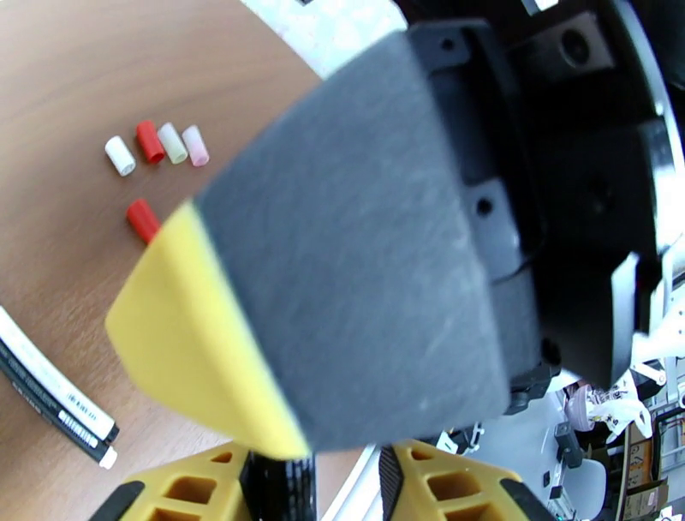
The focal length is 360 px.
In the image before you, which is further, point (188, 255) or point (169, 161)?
point (169, 161)

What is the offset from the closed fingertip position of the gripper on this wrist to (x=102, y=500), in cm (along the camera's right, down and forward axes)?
(-14.4, 9.6, 6.4)

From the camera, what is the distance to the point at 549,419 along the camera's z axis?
0.559 metres

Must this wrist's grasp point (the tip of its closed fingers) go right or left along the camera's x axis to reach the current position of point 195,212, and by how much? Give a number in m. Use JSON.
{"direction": "left", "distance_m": 0.016}

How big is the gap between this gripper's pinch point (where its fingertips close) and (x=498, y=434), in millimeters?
455

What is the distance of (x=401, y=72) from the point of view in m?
0.036

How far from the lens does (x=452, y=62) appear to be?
1.68 inches

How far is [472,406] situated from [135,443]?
0.727 feet

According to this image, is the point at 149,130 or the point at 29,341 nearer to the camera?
the point at 29,341

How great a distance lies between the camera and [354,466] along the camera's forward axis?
28.1cm

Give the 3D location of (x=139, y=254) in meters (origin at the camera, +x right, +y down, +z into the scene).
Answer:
(-0.137, -0.013, 0.240)

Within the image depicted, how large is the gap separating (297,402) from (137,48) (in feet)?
1.396

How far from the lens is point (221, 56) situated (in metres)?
0.376

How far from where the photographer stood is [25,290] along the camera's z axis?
17.3 centimetres

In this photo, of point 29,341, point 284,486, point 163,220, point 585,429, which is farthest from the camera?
point 585,429

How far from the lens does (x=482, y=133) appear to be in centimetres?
4.9

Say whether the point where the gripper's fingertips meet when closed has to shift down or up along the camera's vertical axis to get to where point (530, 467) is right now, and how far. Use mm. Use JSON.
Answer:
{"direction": "down", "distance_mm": 279}

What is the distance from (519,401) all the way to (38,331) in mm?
359

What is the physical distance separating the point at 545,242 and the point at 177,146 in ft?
0.987

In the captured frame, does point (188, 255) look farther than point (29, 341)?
No

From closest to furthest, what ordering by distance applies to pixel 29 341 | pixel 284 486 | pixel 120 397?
pixel 284 486 < pixel 29 341 < pixel 120 397

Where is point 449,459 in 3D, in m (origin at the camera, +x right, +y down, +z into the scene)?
(0.030, 0.045, 0.074)

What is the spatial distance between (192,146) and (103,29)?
22.1 centimetres

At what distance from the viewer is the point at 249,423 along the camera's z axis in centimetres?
4.1

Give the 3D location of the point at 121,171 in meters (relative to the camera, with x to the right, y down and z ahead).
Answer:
(-0.161, -0.078, 0.242)

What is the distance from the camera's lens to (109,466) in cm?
16.3

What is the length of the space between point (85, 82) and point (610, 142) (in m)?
0.382
